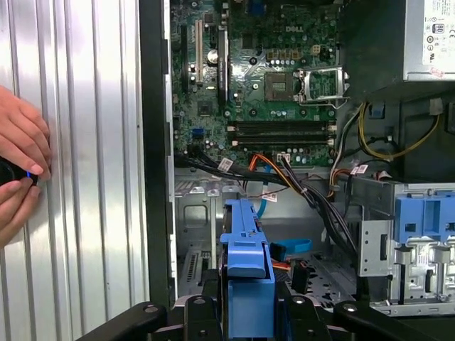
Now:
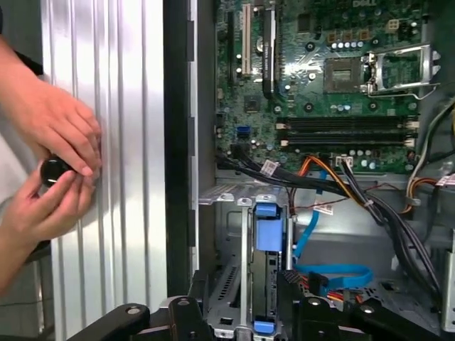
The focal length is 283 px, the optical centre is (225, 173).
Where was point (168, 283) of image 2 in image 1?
[149, 268]
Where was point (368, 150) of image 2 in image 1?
[301, 148]
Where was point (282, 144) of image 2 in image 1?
[233, 144]
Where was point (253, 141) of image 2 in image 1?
[207, 142]
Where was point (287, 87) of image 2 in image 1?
[235, 94]
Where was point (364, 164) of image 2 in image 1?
[298, 159]
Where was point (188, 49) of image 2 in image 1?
[162, 63]
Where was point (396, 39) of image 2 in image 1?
[318, 60]
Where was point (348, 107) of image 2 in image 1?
[284, 113]
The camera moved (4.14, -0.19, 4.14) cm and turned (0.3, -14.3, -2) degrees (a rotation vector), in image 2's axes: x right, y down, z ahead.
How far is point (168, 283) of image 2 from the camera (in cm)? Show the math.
Same point in image 1: (149, 268)
Lens distortion: small
Without the rotation = (149, 268) rotated by (-0.3, 14.3, 2) degrees = (218, 265)
Parallax in x = 218 - 168 = 50 px
Pixels from centre = 218 - 225 = -7 px
Depth = (focal length · move right - pixels from centre · move ahead) / parallax = (283 · 4.14 - (-7) · 4.14) / 50 = (1171.62 - (-28.98)) / 50 = 1200.6 / 50 = 24.0 cm
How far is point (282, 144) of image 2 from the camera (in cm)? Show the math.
Same point in image 1: (233, 144)
Lens distortion: small
Without the rotation = (233, 144) rotated by (-0.3, 14.3, 2) degrees = (307, 146)
Parallax in x = 307 - 282 = 25 px
Pixels from centre = 307 - 225 = 82 px
Depth = (focal length · move right - pixels from centre · move ahead) / parallax = (283 · 4.14 - 82 · 4.14) / 25 = (1171.62 - 339.48) / 25 = 832.14 / 25 = 33.3 cm
